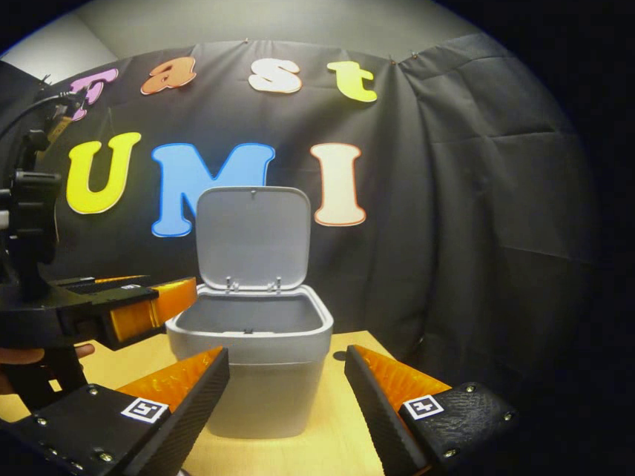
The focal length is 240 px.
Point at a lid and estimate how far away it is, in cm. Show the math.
Position in the image: (252, 218)
Endpoints: (196, 238), (308, 238)
Size in the image = 308 − 196 = 112 px
True size ≈ 19.8 cm
Distance = focal length × true size / size in the image = 240 × 19.8 / 112 = 42.4 cm
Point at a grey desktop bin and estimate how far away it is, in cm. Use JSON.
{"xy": [259, 314], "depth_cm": 43.2}
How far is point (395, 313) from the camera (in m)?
0.751
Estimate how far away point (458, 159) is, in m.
0.592
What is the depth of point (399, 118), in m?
0.669
